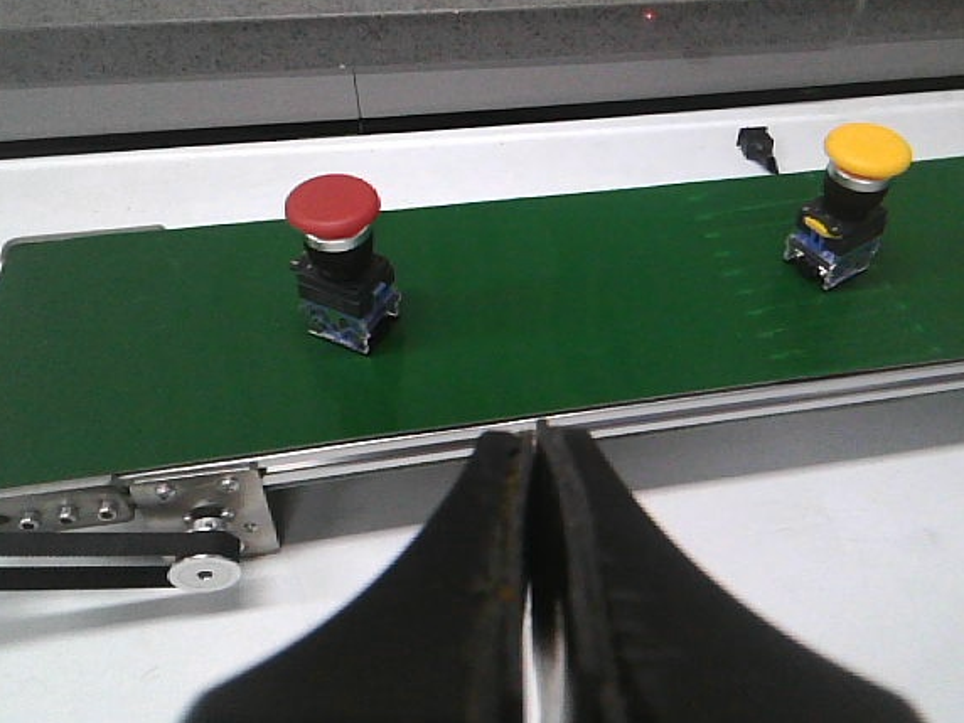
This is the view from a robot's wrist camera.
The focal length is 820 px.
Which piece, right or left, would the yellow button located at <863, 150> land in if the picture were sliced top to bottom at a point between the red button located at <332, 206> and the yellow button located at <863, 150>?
right

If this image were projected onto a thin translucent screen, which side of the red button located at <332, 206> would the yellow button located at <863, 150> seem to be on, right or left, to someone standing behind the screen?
left

